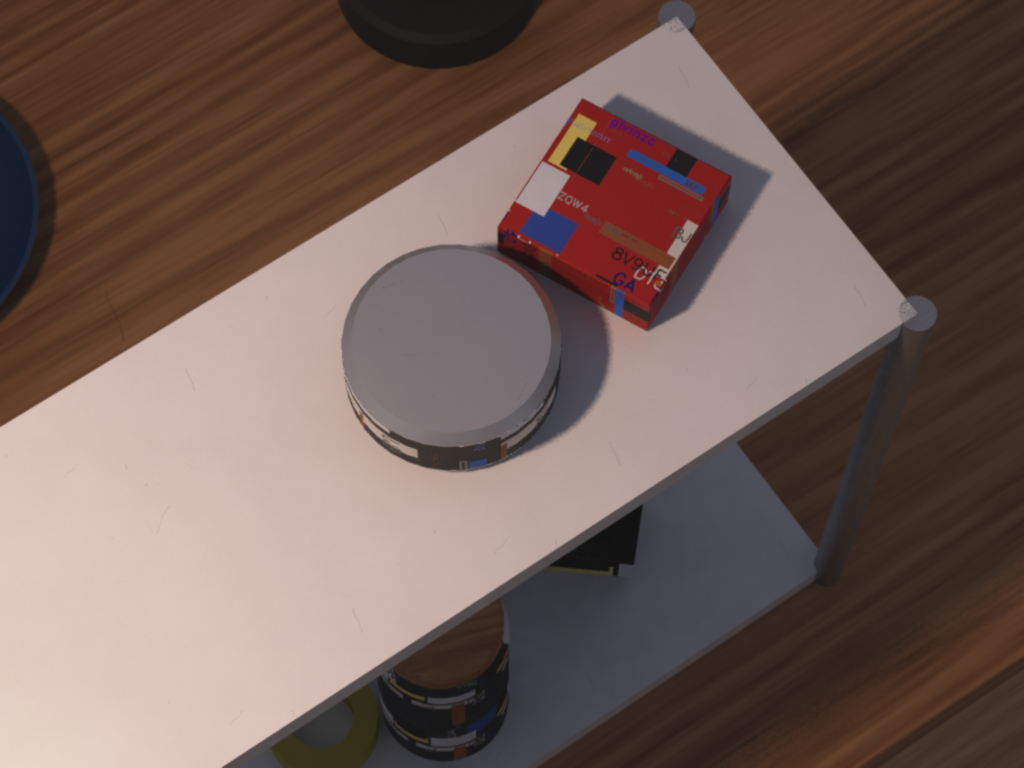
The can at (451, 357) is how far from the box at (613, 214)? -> 0.093 meters.
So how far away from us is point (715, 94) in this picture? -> 1.137 meters.
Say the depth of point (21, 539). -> 1.060 meters.
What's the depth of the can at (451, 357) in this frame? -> 1.053 meters.
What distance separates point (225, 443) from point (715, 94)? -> 0.251 meters.
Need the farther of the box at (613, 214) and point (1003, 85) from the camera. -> Point (1003, 85).
